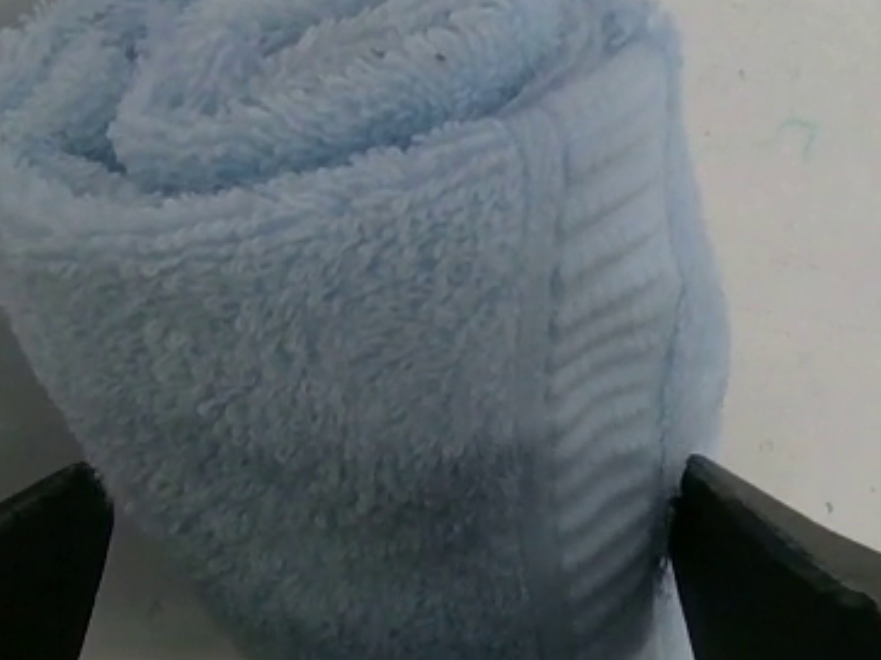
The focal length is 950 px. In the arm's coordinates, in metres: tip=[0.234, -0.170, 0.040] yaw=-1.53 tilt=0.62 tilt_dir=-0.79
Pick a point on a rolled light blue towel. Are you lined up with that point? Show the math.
Rolled light blue towel: at (353, 382)
Going straight down, the gripper lands at: (388, 472)
Gap right in the picture ≈ -0.019 m
Gap up in the picture ≈ 0.036 m
Picture right, in the arm's axes = (cos(yaw), sin(yaw)) = (cos(-1.53), sin(-1.53)) = (0.041, -0.999)
Picture up, in the arm's axes = (-sin(yaw), cos(yaw)) = (0.999, 0.041)
Move = gap right × picture right + gap up × picture up = -0.019 × (0.041, -0.999) + 0.036 × (0.999, 0.041) = (0.035, 0.020) m
New position = tip + move = (0.234, -0.170) + (0.035, 0.020) = (0.269, -0.150) m
Distance to move = √(0.035² + 0.020²) = 0.040 m
Lined up (within 0.02 m)? 0.040 ≥ 0.02, so no
